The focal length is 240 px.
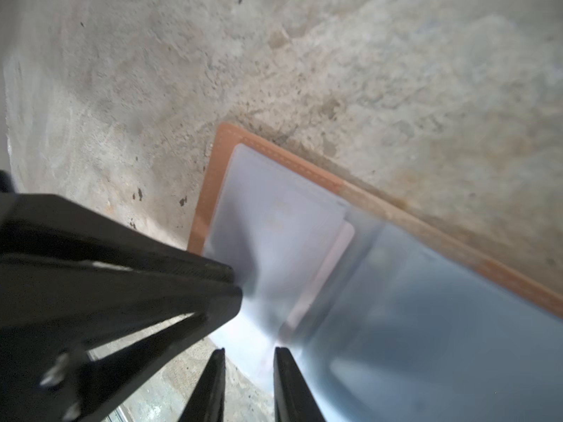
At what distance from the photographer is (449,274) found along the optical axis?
0.080m

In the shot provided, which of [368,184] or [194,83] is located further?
[194,83]

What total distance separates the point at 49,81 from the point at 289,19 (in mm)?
272

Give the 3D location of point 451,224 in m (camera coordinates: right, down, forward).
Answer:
(0.050, 0.004, 0.079)

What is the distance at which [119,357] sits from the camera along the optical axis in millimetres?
83

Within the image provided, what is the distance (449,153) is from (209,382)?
0.095 metres

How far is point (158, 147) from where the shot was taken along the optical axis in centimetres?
14.4

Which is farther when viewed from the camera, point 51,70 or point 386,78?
point 51,70

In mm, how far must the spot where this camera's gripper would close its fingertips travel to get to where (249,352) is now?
36

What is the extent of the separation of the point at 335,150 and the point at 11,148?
1.652 feet

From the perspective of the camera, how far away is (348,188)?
0.092m

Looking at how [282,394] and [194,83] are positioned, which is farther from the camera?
[194,83]

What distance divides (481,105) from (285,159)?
0.060 metres

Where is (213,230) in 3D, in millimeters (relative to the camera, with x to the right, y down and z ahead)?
(-38, 11, 127)

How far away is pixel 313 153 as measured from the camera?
97 mm

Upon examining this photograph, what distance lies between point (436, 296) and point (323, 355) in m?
0.048

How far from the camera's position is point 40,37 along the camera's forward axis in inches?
8.54

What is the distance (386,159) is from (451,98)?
2.1 cm

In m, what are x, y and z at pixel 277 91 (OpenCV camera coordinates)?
(-0.003, -0.046, 0.102)

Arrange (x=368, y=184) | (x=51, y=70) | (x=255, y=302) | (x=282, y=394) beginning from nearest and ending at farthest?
(x=282, y=394), (x=368, y=184), (x=255, y=302), (x=51, y=70)

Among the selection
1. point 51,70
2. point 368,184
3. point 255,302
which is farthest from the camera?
point 51,70

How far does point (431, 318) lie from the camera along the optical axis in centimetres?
8.2

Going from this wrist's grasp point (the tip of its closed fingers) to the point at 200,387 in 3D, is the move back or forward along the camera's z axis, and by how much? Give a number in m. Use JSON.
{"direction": "back", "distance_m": 0.025}

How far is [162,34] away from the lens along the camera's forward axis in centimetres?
13.2

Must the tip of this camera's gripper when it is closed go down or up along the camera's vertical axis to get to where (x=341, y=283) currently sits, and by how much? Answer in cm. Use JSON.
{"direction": "up", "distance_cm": 3.0}

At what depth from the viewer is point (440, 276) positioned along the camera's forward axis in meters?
0.081

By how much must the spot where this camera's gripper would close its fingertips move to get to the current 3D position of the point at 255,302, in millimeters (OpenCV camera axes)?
(1, -13, 28)
